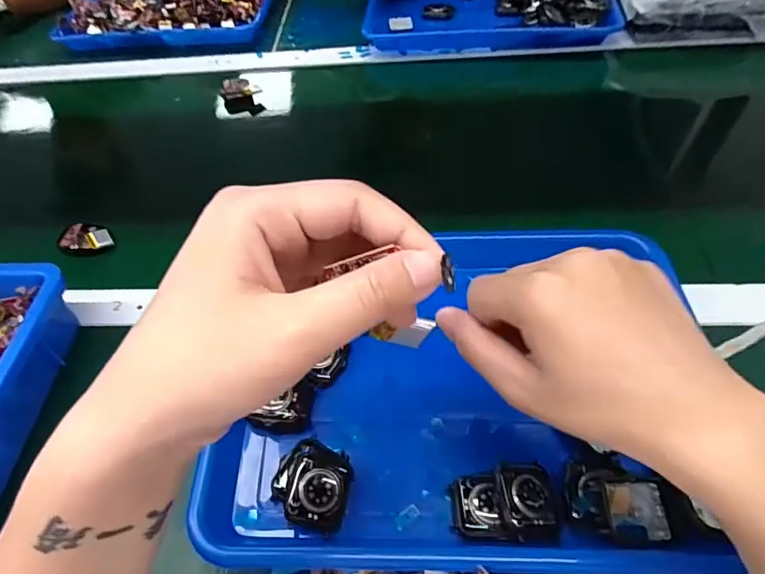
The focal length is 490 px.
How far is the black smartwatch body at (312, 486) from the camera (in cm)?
29.8
